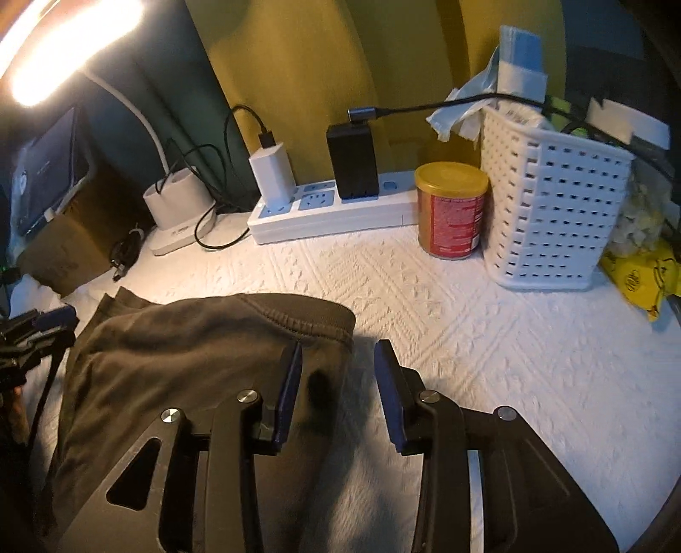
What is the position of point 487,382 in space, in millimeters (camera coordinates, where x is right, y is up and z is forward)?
(84, -58, 121)

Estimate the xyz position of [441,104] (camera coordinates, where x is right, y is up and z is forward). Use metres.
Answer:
(0.084, 0.139, 0.165)

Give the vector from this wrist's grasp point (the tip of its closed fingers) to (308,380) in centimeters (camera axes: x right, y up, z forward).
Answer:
(-1.6, -1.8, 0.2)

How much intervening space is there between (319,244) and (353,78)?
6.13 inches

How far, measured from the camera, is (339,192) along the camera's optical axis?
231mm

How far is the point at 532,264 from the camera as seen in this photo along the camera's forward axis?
0.462 ft

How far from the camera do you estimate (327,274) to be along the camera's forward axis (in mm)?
209

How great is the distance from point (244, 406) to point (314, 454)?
62mm

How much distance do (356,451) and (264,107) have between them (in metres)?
0.29

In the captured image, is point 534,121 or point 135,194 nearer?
point 534,121

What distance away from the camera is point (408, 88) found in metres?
0.19

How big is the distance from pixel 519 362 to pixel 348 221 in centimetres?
17.9

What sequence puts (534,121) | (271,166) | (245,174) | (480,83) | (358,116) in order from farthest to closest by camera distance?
(245,174), (271,166), (358,116), (480,83), (534,121)

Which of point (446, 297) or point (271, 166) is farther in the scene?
point (271, 166)

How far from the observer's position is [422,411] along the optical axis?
0.07 meters

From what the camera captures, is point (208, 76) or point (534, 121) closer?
point (534, 121)

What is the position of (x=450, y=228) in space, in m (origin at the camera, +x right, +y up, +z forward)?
(0.082, 0.036, 0.176)

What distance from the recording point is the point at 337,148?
20.0cm

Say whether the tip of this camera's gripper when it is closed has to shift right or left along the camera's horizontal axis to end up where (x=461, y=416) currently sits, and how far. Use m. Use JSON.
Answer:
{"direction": "right", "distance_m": 0.037}

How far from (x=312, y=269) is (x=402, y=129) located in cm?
15.6

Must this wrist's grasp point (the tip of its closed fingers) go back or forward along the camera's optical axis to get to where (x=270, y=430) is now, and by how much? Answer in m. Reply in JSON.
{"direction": "back", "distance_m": 0.063}

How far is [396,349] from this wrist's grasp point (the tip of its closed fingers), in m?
0.04

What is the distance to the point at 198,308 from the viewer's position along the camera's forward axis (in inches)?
6.15

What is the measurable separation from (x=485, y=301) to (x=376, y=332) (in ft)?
0.26

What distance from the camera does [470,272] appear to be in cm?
17.9

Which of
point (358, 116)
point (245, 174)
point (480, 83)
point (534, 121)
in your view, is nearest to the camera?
point (534, 121)

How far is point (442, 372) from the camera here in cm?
13.4
